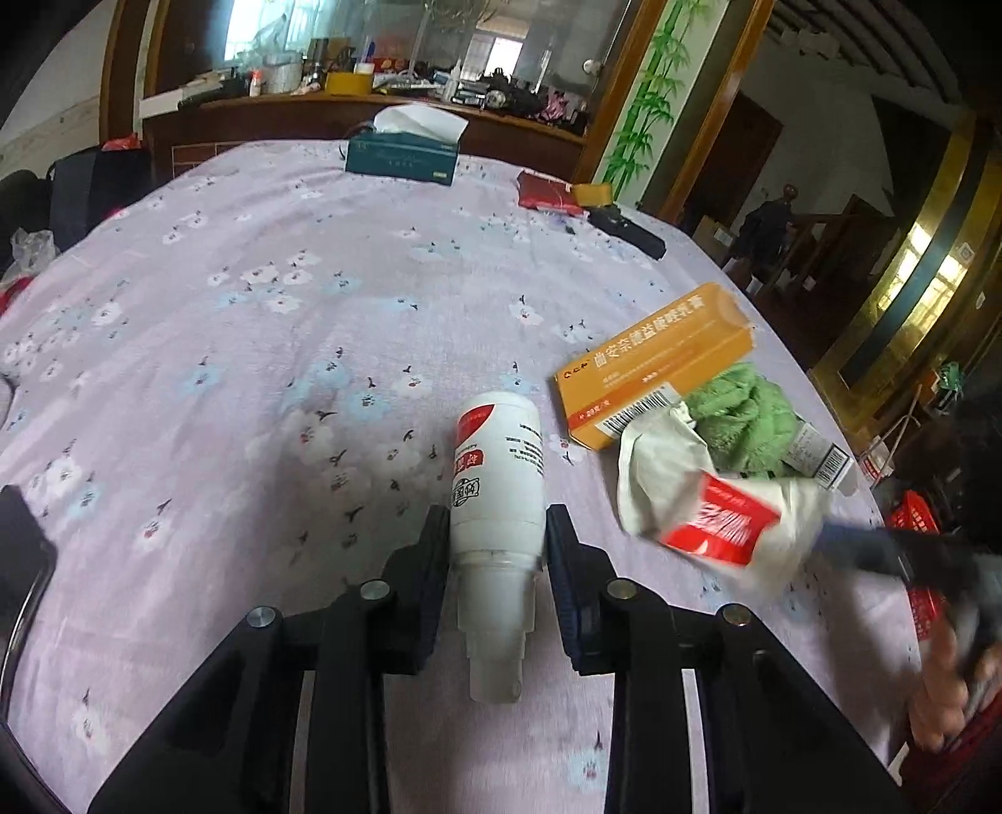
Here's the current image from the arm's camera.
1. Estimate depth: the orange carton.
(A) 6.8 inches
(B) 3.3 inches
(A) 6.8 inches
2. Ranking the teal tissue box and the red packet by distance from the camera, which comes out farther?
(A) the red packet
(B) the teal tissue box
(A) the red packet
3. Can you tell how far the crumpled white-and-red wrapper is from the camera?
(A) 8.7 inches
(B) 6.2 inches
(B) 6.2 inches
4. Work out which of the white plastic bottle and the green cloth is closer to the camera.
(A) the green cloth
(B) the white plastic bottle
(B) the white plastic bottle
